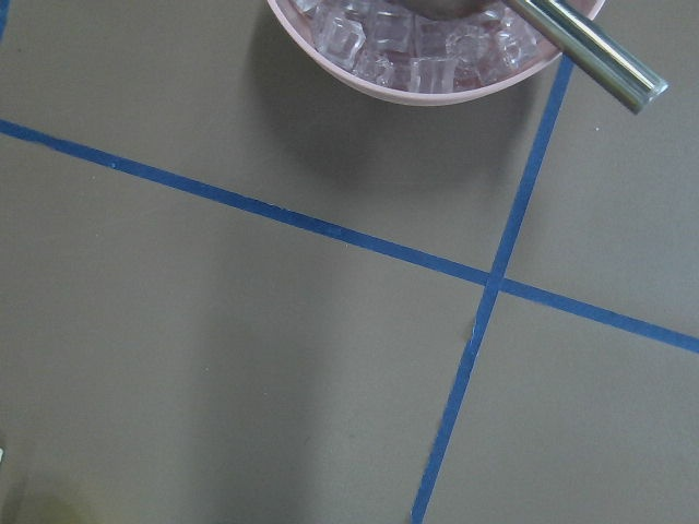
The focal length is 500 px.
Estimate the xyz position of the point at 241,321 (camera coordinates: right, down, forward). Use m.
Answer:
(-0.079, 0.045, 0.367)

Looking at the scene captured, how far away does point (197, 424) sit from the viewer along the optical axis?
37.1cm

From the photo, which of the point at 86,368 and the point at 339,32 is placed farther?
the point at 86,368

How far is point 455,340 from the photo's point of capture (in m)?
0.363

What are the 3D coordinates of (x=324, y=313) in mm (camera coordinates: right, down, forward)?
(-19, 39, 365)

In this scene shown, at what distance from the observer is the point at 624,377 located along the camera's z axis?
0.361m

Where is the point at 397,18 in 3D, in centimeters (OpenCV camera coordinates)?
(2.9, -15.2, 31.7)

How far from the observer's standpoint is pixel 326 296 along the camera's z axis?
0.365 metres

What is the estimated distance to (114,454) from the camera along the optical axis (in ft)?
1.223

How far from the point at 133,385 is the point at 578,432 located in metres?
0.325

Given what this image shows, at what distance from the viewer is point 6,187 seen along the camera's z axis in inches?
14.57

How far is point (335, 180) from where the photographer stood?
0.362m

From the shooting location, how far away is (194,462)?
371 mm

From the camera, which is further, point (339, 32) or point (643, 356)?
point (643, 356)

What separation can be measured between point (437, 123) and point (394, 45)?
67mm

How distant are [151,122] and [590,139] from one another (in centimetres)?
31.4

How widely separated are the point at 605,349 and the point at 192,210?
313 mm

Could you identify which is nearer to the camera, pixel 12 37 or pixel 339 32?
pixel 339 32

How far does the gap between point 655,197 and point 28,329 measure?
464 mm

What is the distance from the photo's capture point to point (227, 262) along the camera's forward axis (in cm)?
36.7

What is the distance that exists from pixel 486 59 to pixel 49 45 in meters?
0.309
